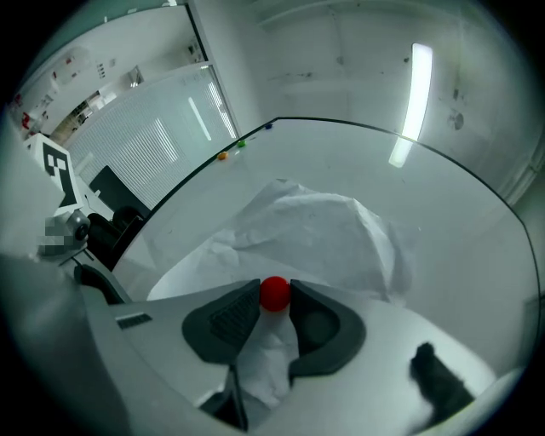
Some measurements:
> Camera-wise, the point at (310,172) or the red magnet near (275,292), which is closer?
It's the red magnet near (275,292).
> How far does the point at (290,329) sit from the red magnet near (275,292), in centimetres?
roughly 3.4 centimetres
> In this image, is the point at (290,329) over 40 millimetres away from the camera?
Yes
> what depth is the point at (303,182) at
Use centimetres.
Around 18.6 centimetres.
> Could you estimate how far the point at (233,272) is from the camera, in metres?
About 0.123 metres from the camera.
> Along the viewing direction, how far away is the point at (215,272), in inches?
It's about 4.9 inches away.
